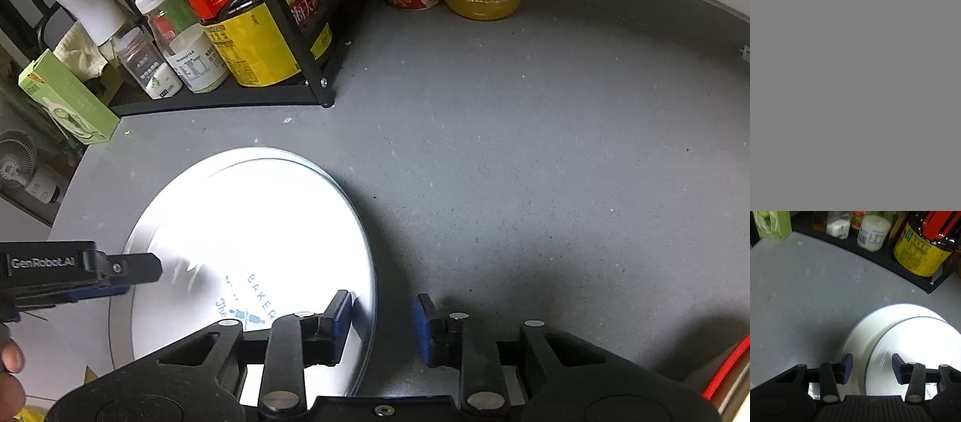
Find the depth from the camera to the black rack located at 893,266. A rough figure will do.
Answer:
25 cm
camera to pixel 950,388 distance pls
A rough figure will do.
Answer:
6 cm
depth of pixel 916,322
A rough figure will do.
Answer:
16 cm
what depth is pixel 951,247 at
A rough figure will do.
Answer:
18 cm
